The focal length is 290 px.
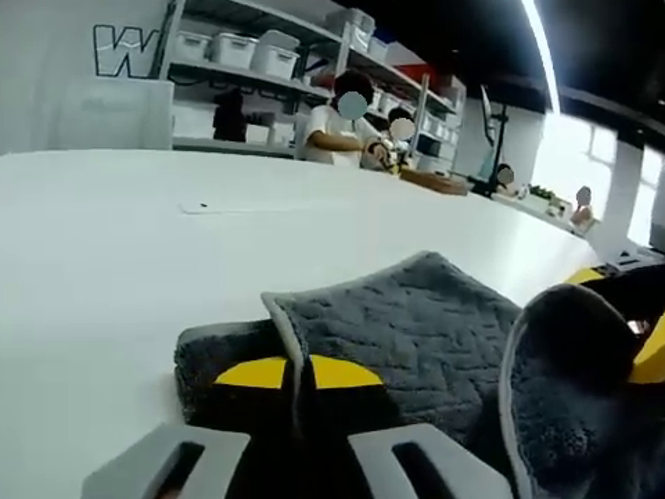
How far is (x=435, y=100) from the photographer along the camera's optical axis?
348.6 centimetres

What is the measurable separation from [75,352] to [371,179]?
1.03 meters

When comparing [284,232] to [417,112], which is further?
[417,112]

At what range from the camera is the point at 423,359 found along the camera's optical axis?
0.515ft

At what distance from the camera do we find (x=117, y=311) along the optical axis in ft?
0.47

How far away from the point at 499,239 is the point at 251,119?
2.39 meters

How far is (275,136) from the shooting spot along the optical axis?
7.910 feet

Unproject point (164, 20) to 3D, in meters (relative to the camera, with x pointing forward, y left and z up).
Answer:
(1.540, 1.314, 1.869)

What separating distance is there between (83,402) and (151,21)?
8.844 feet

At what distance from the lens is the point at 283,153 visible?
2410 mm

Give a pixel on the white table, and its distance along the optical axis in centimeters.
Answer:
[54,268], 14.8 centimeters

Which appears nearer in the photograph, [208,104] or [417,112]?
[208,104]

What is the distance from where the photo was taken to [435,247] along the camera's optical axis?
16.80 inches

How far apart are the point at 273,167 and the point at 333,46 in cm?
225.2

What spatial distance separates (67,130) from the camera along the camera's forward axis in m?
0.59

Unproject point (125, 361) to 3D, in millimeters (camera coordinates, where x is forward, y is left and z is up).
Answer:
(114, 103, -60)

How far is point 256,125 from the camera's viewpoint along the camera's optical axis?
2.33 metres

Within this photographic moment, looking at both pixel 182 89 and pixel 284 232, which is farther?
pixel 182 89
